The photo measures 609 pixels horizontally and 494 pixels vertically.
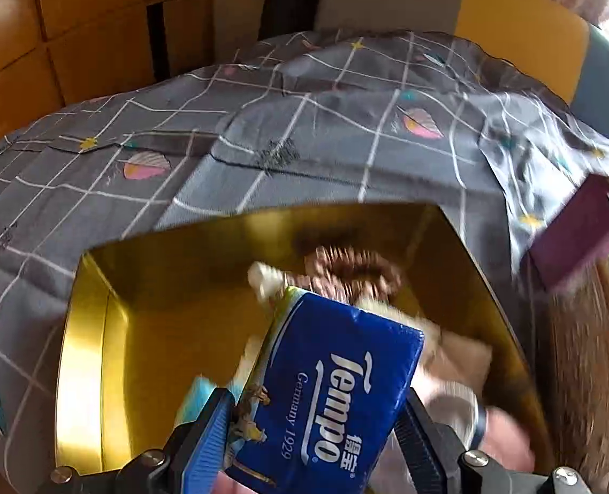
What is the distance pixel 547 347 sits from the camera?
20.1 centimetres

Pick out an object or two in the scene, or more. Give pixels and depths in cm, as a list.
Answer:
- open yellow box (84, 360): 17.7 cm
- blue plastic-wrapped Tempo tissue pack (328, 414): 8.8 cm

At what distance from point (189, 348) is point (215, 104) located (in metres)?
0.39

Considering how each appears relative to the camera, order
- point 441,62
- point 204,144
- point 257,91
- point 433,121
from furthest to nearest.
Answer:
point 441,62, point 257,91, point 433,121, point 204,144

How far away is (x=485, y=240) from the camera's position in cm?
28.6

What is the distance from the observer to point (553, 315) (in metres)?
0.21

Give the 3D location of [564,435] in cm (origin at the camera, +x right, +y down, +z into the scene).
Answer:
(17.3, 11.4, 13.8)

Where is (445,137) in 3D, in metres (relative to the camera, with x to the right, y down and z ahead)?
(0.202, -0.168, 0.434)

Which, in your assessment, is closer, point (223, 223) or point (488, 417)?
point (488, 417)

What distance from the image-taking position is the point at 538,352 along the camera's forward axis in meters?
0.21

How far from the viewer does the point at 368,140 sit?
0.39 metres

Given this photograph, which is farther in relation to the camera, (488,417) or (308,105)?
(308,105)

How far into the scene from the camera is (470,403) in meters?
0.13

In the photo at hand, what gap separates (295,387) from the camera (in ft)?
0.31

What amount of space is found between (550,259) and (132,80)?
1096 millimetres

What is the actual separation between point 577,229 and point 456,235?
135 millimetres

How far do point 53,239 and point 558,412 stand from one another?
0.48 m

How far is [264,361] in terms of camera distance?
0.10 m
